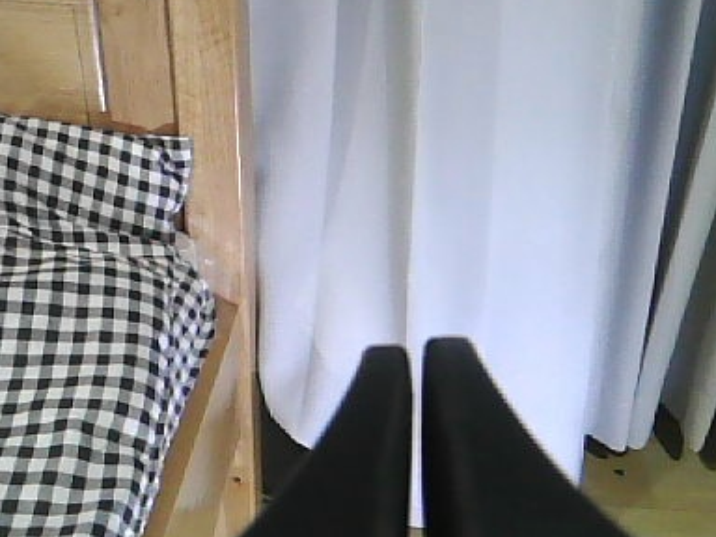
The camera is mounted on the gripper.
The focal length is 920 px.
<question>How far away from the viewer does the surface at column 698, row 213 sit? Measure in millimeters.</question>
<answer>1129 mm</answer>
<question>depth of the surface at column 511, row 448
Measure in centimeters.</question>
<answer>9 cm</answer>
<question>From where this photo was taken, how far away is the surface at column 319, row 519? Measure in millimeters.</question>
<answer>81 mm</answer>
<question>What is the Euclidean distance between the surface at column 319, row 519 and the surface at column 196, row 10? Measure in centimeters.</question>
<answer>80 cm</answer>
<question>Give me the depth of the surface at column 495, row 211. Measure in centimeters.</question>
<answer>102 cm</answer>
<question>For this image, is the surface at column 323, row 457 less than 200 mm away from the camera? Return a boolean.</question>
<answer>true</answer>
